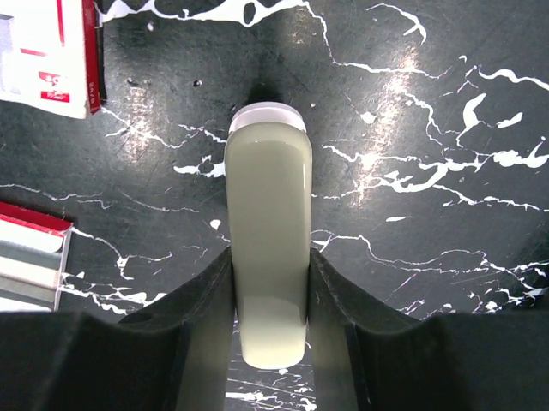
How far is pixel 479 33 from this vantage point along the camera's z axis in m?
0.135

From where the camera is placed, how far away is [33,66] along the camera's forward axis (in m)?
0.119

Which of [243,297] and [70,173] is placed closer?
[243,297]

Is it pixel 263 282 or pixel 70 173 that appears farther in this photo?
pixel 70 173

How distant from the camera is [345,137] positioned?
0.506 ft

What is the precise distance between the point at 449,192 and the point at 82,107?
17.3 centimetres

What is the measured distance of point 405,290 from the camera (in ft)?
0.686

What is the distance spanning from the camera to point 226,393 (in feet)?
0.836

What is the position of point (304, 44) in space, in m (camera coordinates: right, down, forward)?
(0.012, -0.065, 0.133)

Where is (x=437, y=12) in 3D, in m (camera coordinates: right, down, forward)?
(0.064, -0.077, 0.130)

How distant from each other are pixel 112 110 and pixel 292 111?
3.02 inches

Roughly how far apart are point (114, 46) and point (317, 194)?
0.108 metres

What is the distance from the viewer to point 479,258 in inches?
7.85

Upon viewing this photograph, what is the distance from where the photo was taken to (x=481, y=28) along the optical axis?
0.134 meters

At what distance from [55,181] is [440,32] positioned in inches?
7.10

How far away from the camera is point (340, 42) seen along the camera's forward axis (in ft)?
0.437

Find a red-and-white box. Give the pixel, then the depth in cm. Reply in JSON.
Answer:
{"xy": [47, 52], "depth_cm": 11.8}

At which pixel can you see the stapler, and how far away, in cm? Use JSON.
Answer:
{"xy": [266, 257], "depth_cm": 12.0}

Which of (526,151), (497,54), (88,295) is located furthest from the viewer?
(88,295)
